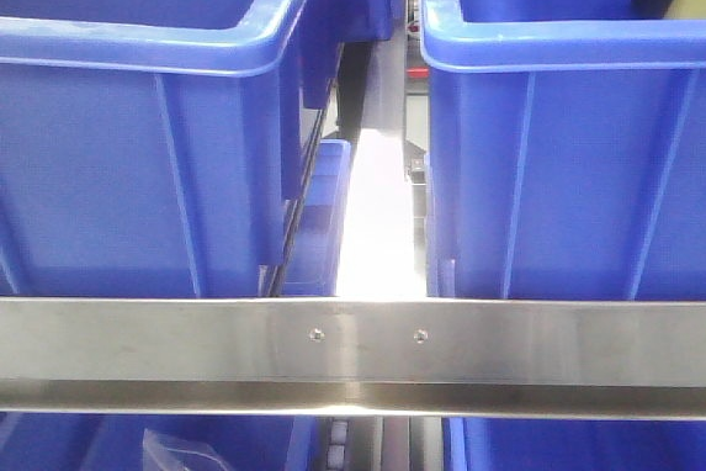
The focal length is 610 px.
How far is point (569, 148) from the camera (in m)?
0.283
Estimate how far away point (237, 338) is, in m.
0.339
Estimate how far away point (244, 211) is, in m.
0.308
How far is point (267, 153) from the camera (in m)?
0.320
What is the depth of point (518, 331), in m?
0.330
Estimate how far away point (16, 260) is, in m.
0.323
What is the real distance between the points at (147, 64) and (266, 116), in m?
0.071
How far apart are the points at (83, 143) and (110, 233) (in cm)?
5.5
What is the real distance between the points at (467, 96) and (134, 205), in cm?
17.7
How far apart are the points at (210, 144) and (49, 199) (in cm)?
9.5
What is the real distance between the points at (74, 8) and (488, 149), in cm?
48.9
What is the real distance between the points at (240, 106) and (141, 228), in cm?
9.6
